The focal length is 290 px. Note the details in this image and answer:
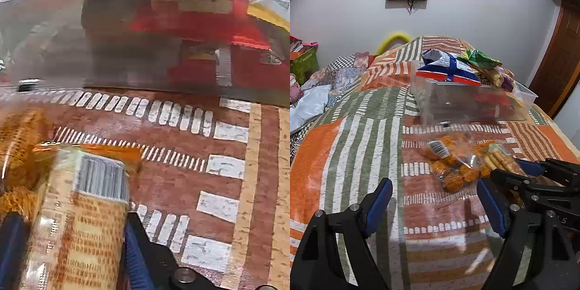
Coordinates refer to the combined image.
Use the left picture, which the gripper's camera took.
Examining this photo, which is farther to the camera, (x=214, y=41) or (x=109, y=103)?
(x=109, y=103)

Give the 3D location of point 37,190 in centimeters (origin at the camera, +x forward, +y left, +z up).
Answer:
(11.2, 4.4, -1.9)

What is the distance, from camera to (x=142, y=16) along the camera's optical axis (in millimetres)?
150

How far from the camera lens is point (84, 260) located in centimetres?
9.2

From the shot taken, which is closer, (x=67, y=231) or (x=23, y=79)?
(x=67, y=231)

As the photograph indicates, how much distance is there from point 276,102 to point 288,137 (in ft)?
0.094

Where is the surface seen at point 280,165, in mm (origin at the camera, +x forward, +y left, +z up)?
(147, -76, -10)

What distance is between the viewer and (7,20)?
156 millimetres

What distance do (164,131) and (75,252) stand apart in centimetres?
9.0

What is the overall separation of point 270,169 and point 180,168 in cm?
5.1

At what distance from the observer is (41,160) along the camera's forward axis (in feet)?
0.397

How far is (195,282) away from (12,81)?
0.189m

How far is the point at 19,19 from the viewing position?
0.509 feet

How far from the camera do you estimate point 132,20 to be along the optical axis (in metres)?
0.152

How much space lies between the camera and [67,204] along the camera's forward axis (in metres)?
0.102

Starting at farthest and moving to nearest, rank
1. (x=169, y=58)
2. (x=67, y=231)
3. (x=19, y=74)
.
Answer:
(x=19, y=74), (x=169, y=58), (x=67, y=231)

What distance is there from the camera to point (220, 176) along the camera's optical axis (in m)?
0.143

